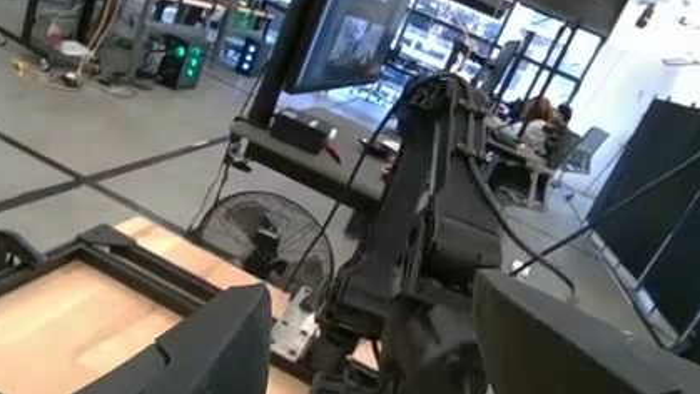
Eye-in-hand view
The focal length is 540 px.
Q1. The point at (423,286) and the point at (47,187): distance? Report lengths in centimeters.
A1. 261 cm

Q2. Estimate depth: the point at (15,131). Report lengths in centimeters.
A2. 294 cm

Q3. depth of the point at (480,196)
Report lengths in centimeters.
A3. 49 cm

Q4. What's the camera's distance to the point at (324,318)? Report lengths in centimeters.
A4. 67 cm

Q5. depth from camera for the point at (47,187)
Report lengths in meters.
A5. 2.55 m

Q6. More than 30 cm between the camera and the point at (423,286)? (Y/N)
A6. Y

